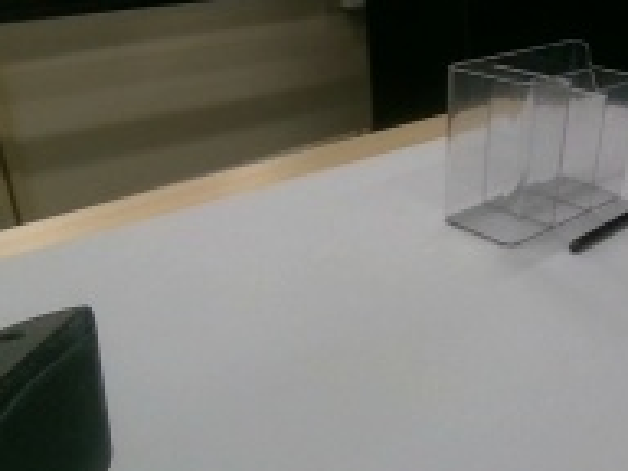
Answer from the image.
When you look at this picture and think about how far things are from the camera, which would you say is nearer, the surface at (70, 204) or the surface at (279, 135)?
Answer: Of the surface at (70, 204) and the surface at (279, 135), the lower depth value goes to the surface at (70, 204).
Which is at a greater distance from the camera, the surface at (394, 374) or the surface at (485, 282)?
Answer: Between the surface at (394, 374) and the surface at (485, 282), the more distant from the lens is the surface at (485, 282).
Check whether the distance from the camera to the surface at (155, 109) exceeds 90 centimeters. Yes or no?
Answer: yes
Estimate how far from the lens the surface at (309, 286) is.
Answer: The surface at (309, 286) has a depth from the camera of 39.7 centimeters.
